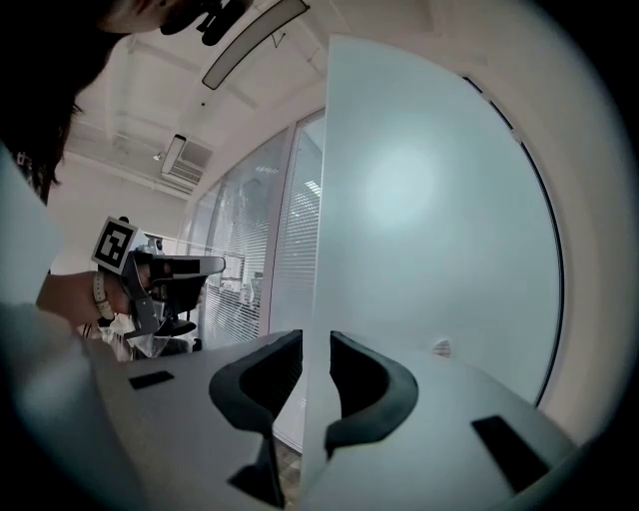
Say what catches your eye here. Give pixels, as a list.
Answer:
- door (429, 201)

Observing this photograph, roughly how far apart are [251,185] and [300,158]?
21.03 inches

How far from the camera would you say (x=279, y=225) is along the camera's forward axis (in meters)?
0.88

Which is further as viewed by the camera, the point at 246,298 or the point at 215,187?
the point at 215,187

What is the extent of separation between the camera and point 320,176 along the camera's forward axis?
781 millimetres

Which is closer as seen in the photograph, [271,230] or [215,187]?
[271,230]

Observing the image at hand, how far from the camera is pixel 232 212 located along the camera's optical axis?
1.27 m

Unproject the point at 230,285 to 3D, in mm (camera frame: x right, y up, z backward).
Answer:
(-692, -240, -1076)

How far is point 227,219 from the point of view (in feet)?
4.26

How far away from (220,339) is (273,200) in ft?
4.06

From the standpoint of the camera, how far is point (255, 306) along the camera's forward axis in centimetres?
87.4

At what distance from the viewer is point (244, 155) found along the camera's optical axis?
141.9 centimetres

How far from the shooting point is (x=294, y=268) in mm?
767

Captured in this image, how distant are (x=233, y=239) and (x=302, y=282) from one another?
815 mm

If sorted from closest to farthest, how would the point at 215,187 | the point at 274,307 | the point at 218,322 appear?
the point at 274,307 < the point at 218,322 < the point at 215,187

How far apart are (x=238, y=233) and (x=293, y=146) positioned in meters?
0.81

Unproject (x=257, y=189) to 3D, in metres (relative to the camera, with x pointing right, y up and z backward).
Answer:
(-0.490, 0.538, -1.107)

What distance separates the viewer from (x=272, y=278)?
0.83 meters
